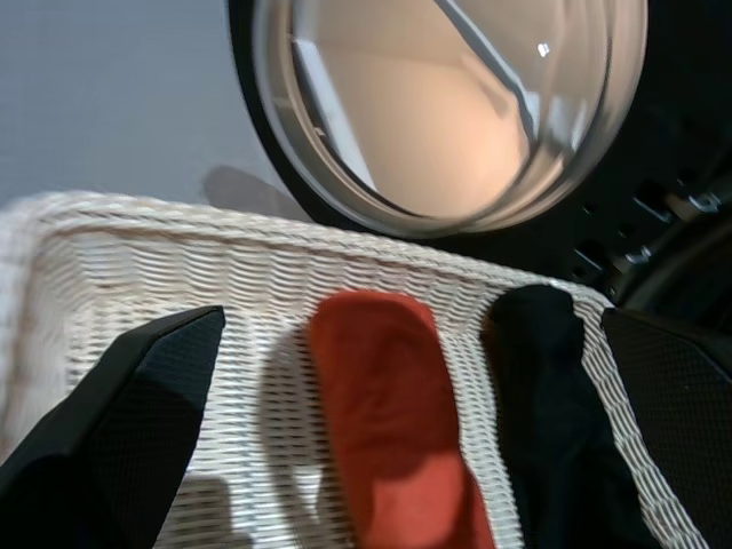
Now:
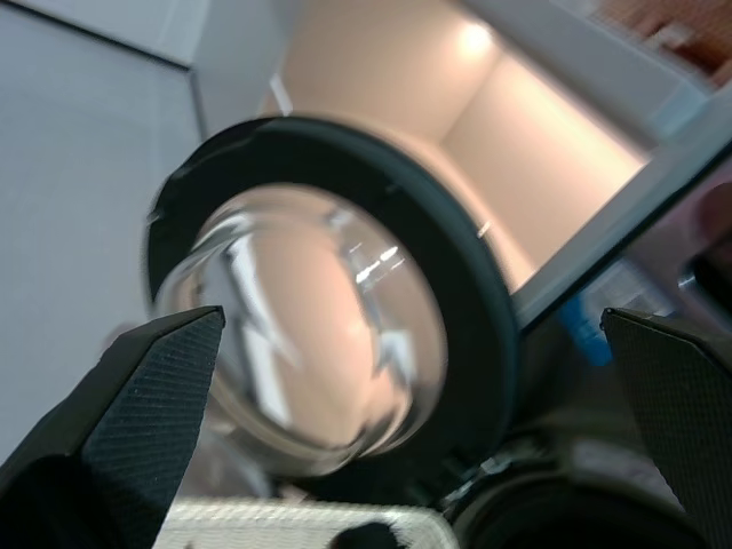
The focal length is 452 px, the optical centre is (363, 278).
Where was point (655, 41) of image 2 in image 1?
out of view
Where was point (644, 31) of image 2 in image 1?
out of view
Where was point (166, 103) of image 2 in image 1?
out of view
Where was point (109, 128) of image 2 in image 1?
out of view
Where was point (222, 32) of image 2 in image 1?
out of view
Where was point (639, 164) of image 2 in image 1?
out of view
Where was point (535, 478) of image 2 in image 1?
out of view
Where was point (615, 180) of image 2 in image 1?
out of view
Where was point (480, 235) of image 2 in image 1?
out of view
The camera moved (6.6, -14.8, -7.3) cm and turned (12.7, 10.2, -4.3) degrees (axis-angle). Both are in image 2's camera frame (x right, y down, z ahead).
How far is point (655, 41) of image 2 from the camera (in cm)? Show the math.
Match in image 1: out of view, so can't triangulate
Depth by eye ≈ 44.9 cm
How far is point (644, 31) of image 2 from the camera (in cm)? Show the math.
Match in image 1: out of view, so can't triangulate
Depth by eye ≈ 46.0 cm
